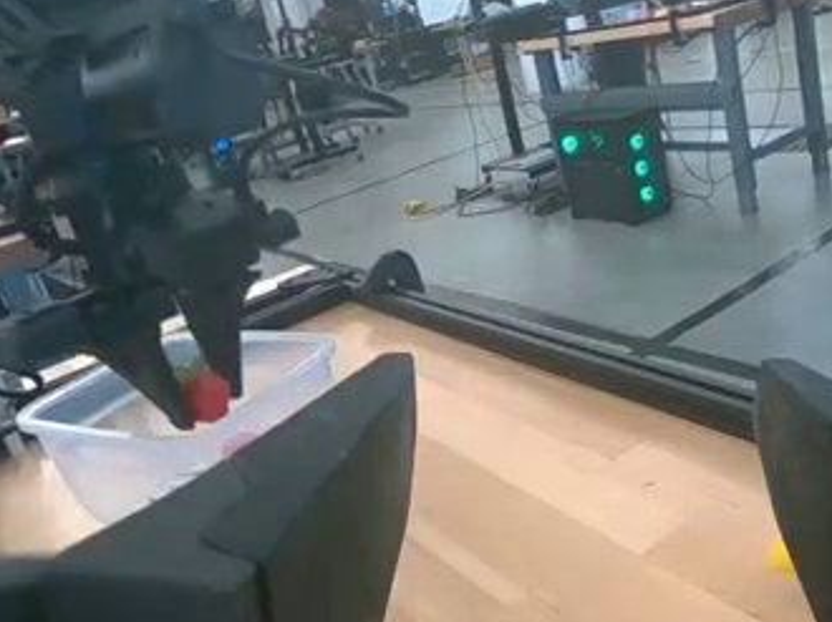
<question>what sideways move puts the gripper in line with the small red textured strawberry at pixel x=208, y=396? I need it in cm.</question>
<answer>Left by 19.4cm.</answer>
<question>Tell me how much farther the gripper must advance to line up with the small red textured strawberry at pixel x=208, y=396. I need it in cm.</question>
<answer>32.6cm.</answer>
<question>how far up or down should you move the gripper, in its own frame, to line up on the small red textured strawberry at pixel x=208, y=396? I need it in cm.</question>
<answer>Down by 18.5cm.</answer>
